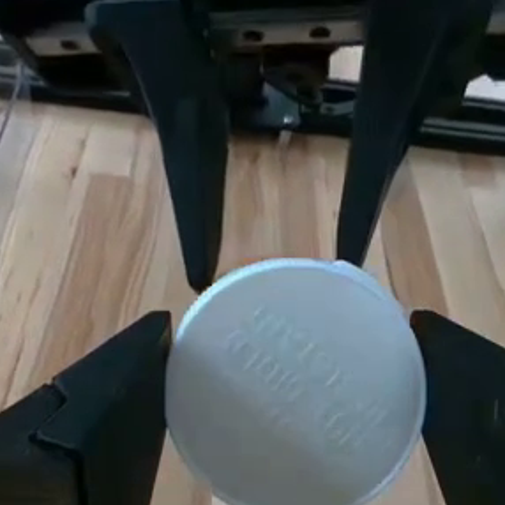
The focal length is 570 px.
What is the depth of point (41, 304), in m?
0.41
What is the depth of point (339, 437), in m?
0.09
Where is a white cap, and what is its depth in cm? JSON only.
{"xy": [297, 366], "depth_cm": 9.3}
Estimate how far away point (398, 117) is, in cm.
15.2
